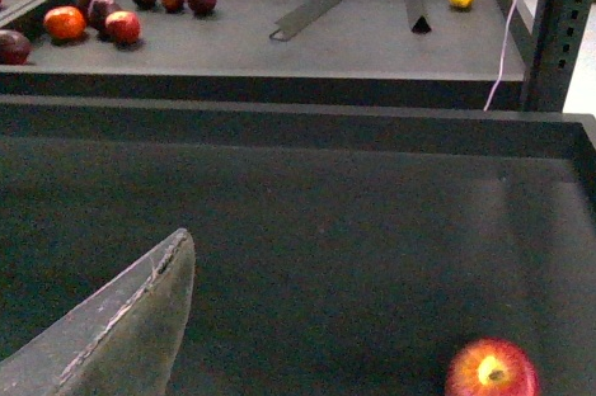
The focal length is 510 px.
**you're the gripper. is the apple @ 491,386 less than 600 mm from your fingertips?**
Yes.

